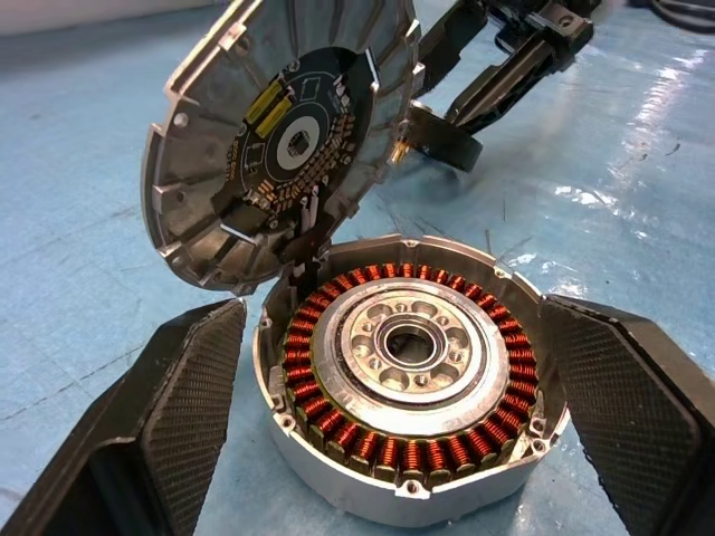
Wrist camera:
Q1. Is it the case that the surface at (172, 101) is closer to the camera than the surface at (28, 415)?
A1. Yes

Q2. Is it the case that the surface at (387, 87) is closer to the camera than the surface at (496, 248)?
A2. Yes

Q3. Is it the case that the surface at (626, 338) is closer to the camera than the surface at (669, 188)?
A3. Yes

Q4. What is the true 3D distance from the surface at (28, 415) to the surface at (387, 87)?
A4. Approximately 14.6 cm.

